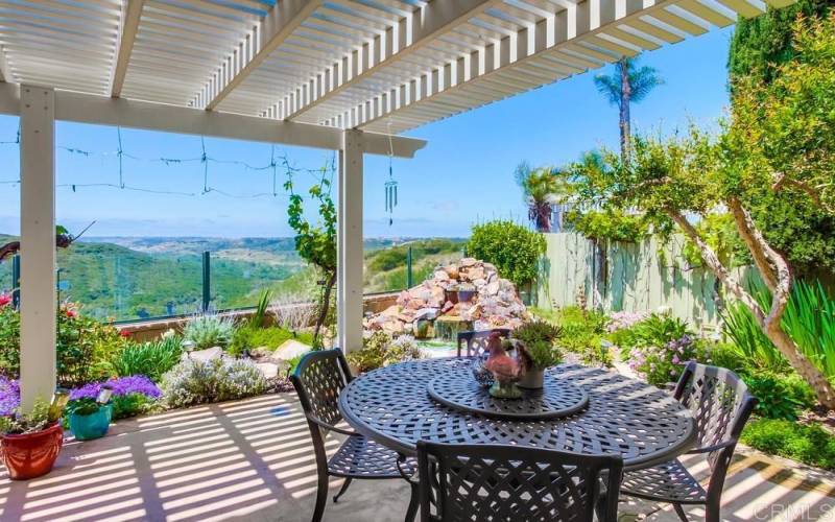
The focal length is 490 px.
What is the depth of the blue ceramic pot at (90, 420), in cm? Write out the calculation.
Opposite edges: (69, 429), (111, 418)
True size ≈ 31.9 cm
Size in the image = √((111 − 69)² + (429 − 418)²) = 43 px
Distance from the camera = focal length × true size ÷ size in the image = 490 × 31.9 ÷ 43 = 363.5 cm
